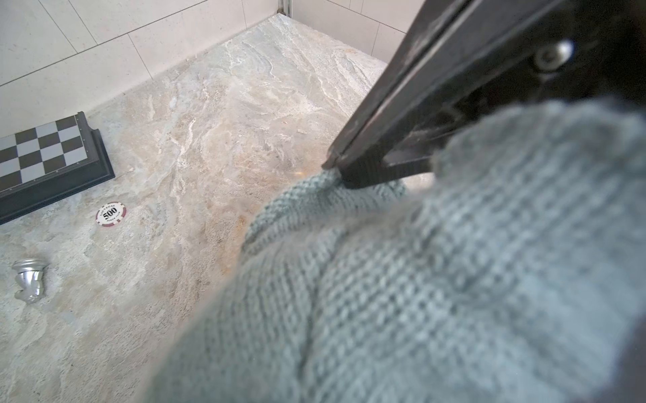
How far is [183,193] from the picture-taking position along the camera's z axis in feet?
1.230

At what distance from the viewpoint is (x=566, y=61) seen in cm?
6.2

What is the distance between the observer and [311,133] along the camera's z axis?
45.9cm

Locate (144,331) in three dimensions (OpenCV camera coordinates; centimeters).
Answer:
(-20.9, 13.6, 28.1)

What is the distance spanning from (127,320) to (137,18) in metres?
0.540

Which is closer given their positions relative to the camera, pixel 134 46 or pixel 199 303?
pixel 199 303

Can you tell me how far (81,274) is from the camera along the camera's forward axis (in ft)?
1.007

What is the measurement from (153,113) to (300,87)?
31.5 centimetres

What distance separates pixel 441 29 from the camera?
0.064m

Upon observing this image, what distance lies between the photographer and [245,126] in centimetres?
45.5

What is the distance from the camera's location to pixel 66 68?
413 mm

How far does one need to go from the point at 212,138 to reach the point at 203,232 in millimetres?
187

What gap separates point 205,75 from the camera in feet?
1.714

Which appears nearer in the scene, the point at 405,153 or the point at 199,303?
the point at 405,153

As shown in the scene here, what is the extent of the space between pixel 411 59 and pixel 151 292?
0.367 m

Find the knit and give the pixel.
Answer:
[455, 279]

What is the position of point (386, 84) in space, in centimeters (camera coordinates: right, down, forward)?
(2.4, -3.9, 7.1)

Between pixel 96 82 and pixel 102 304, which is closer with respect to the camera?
pixel 102 304
